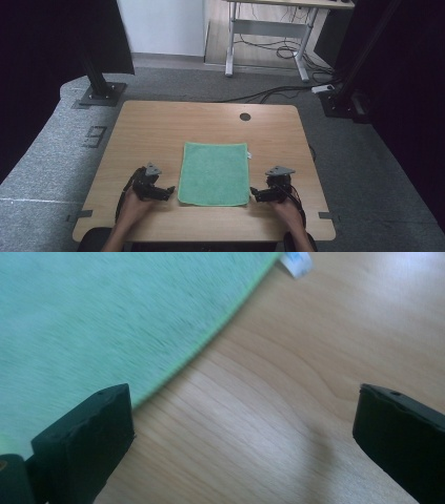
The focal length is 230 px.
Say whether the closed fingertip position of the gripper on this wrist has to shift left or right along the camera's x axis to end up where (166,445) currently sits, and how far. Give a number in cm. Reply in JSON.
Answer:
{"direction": "left", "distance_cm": 3.6}

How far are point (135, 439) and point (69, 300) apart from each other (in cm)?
11.4

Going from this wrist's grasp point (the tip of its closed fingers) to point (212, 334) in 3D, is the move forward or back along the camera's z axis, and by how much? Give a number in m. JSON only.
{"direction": "forward", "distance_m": 0.030}

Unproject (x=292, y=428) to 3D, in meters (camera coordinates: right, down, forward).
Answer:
(0.035, 0.026, 0.115)

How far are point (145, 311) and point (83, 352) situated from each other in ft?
0.151

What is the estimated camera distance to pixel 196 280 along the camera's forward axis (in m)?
0.165

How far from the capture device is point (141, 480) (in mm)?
105

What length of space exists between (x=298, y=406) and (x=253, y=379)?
2.8cm

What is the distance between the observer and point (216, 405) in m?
0.121

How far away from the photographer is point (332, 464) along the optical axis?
4.22 inches

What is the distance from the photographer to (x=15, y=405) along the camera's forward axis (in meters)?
0.123

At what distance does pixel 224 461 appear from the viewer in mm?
109

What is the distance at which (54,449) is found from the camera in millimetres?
53

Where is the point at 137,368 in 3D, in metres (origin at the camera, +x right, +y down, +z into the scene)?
(-0.049, -0.005, 0.132)

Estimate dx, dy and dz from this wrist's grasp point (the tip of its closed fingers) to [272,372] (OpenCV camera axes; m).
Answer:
(0.020, -0.009, 0.017)

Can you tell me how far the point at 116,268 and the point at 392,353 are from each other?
198mm

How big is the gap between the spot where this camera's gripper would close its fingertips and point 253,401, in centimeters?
1.4

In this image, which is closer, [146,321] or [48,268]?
[146,321]

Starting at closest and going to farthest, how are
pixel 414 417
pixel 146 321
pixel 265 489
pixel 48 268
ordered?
pixel 414 417 < pixel 265 489 < pixel 146 321 < pixel 48 268

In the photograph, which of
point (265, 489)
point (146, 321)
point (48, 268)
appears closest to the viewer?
point (265, 489)

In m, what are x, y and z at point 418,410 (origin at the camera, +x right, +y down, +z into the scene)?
(0.056, 0.009, 0.064)

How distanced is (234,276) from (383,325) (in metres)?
0.104

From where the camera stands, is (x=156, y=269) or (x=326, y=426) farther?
(x=156, y=269)

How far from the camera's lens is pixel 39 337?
14.3 cm

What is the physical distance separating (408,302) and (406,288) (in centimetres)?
1.3

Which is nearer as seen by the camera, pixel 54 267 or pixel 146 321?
pixel 146 321

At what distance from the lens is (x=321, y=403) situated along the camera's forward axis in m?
0.121
